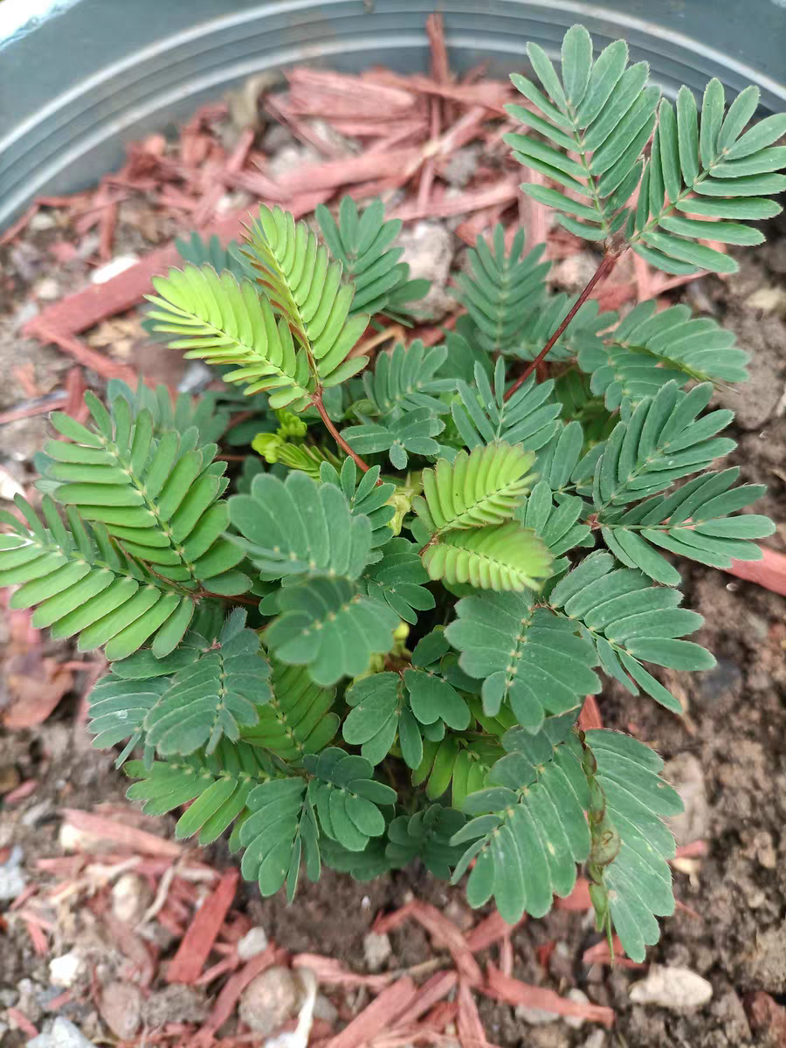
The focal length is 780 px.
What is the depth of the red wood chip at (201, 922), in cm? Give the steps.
Endpoints: (235, 869), (177, 984)
Physical size ≈ 3.5 cm
Size in the image = √((235 − 177)² + (984 − 869)²) = 129 px
Distance from the camera = focal length × physical size ÷ size in the image = 780 × 3.5 ÷ 129 = 21.2 cm
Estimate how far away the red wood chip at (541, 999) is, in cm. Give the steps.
Endpoints: (486, 979), (611, 1025)
Physical size ≈ 3.4 cm
Size in the image = √((611 − 486)² + (1025 − 979)²) = 133 px
Distance from the camera = focal length × physical size ÷ size in the image = 780 × 3.4 ÷ 133 = 19.9 cm
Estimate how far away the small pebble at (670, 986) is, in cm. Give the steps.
Endpoints: (633, 984), (709, 1001)
Physical size ≈ 2.0 cm
Size in the image = √((709 − 633)² + (1001 − 984)²) = 78 px
Distance from the camera = focal length × physical size ÷ size in the image = 780 × 2.0 ÷ 78 = 20.0 cm
